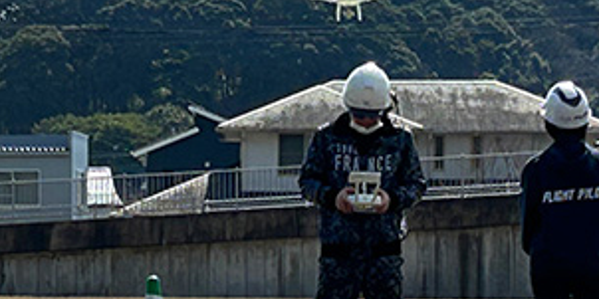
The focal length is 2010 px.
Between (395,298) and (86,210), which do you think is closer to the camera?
(395,298)

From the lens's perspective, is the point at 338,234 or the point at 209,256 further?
the point at 209,256

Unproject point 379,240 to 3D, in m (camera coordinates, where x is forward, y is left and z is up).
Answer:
(11.25, -0.45, -0.51)

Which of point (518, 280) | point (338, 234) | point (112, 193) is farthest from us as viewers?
point (112, 193)

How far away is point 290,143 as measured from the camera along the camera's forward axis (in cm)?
6911

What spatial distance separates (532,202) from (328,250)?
1.19 metres

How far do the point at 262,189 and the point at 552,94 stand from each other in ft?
163

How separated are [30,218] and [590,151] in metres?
50.1

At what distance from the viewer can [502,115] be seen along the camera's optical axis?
73790mm

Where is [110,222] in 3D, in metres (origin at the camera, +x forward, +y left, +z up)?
(51.49, 4.82, -1.87)

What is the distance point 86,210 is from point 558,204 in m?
48.6

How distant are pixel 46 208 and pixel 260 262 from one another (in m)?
11.1

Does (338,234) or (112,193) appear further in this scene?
(112,193)

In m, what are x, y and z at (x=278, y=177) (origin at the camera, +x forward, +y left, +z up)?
(61.76, 0.64, -0.85)

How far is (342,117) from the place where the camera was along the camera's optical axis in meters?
11.4

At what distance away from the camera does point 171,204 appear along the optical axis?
56.2 metres

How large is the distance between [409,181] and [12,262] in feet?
134

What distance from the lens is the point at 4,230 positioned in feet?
168

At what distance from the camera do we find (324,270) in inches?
447

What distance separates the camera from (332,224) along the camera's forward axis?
11.3 meters

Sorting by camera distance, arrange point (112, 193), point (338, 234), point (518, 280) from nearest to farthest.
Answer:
point (338, 234), point (518, 280), point (112, 193)

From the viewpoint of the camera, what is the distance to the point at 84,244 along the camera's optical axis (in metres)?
51.3

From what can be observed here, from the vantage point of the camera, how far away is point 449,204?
5124 cm
